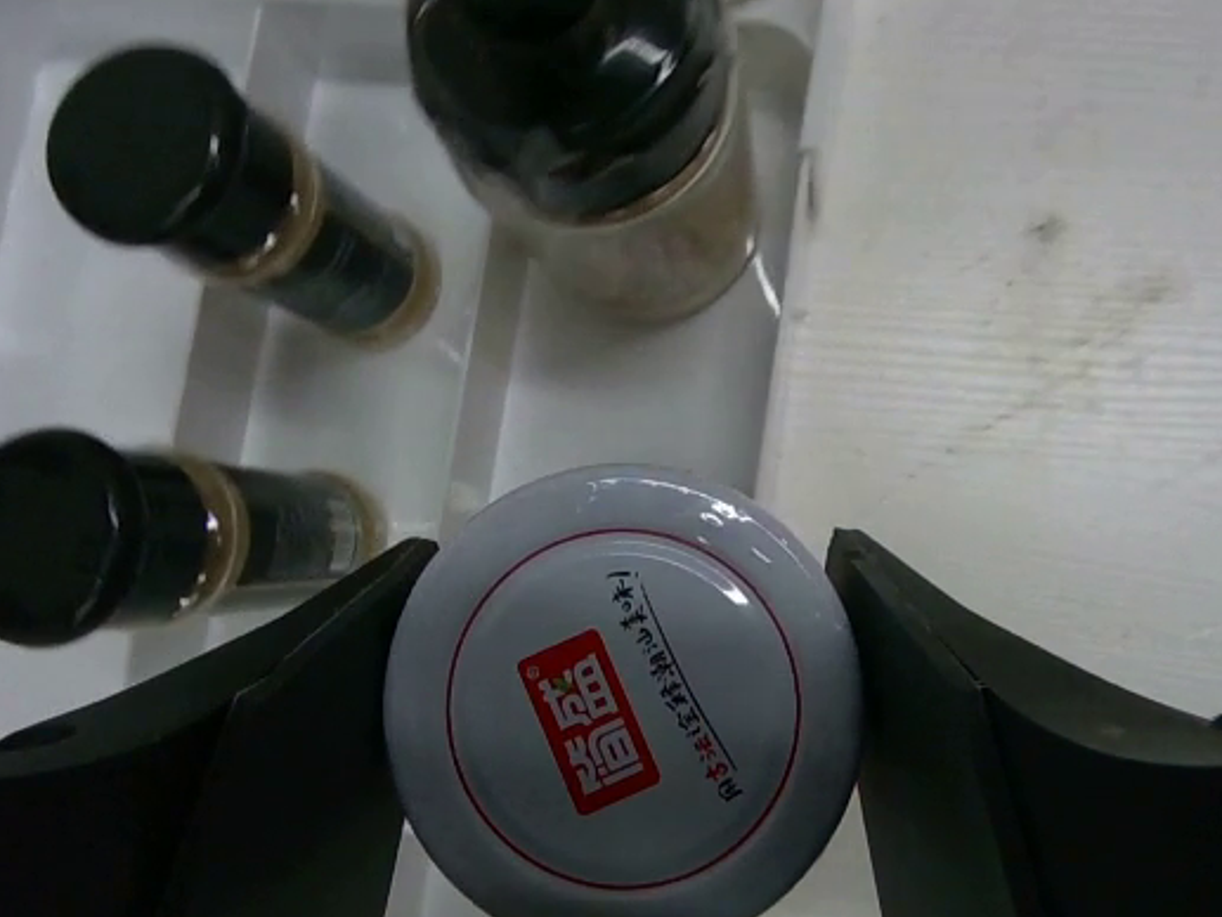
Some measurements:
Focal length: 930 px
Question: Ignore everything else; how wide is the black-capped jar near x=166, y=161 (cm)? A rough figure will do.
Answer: 4 centimetres wide.

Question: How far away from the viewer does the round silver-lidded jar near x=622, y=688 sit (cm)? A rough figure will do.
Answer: About 11 centimetres from the camera.

